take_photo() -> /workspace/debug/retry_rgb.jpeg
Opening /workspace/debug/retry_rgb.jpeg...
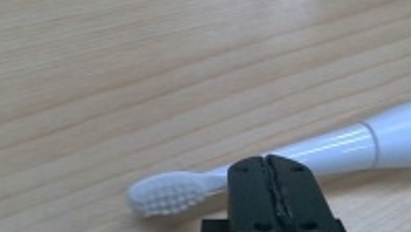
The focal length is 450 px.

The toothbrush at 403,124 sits 5.9 in from the camera.
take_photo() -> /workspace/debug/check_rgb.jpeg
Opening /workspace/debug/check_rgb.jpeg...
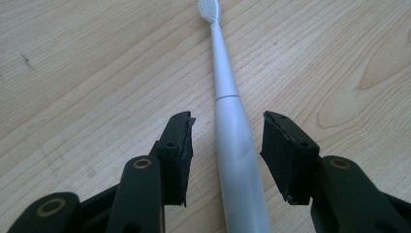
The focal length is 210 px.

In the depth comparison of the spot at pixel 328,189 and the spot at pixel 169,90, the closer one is the spot at pixel 328,189.
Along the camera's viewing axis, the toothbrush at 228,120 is 5.3 in out.
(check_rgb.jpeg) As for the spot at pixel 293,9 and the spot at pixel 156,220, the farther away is the spot at pixel 293,9.
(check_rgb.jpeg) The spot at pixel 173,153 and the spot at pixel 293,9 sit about 6.2 in from each other.
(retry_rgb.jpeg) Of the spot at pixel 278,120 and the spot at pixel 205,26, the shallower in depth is the spot at pixel 278,120.
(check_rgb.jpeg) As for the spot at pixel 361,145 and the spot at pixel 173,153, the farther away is the spot at pixel 361,145.
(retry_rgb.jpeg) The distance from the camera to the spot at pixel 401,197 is 6.1 in.
